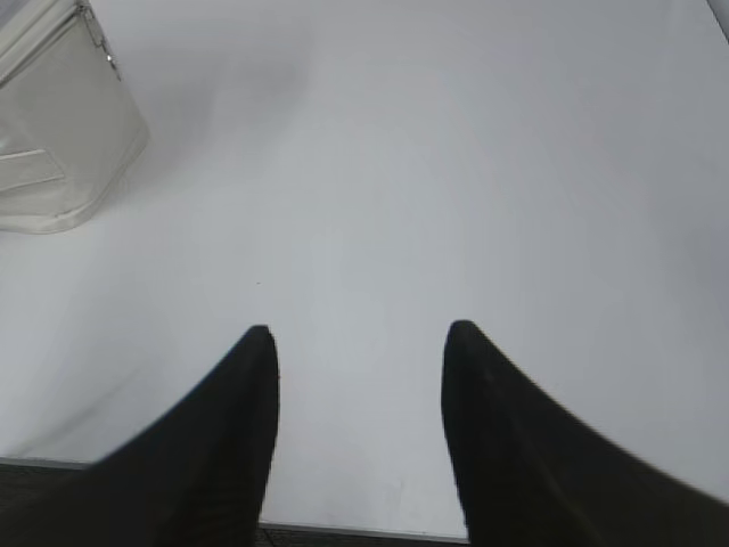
Prompt: Check the distance from my fingertips to the bag near (57,125). Give it in cm. No need to be exact.
Response: That's about 37cm.

